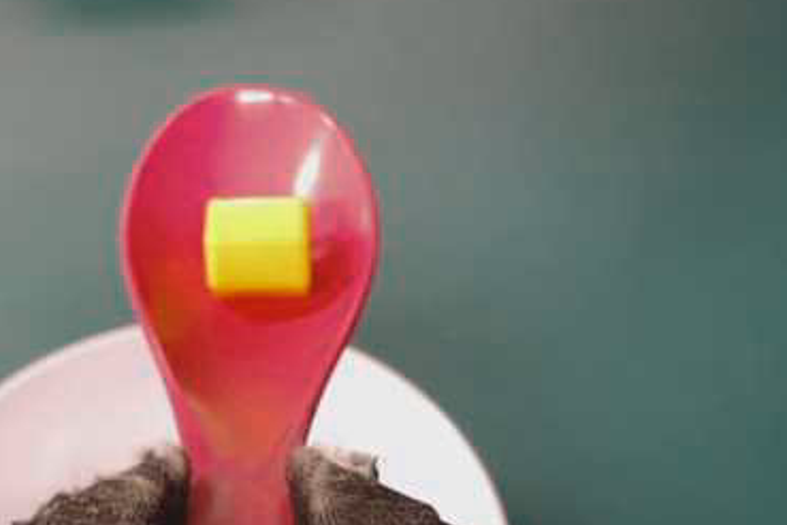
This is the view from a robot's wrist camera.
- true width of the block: 0.5 inches
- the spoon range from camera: 6.9 inches
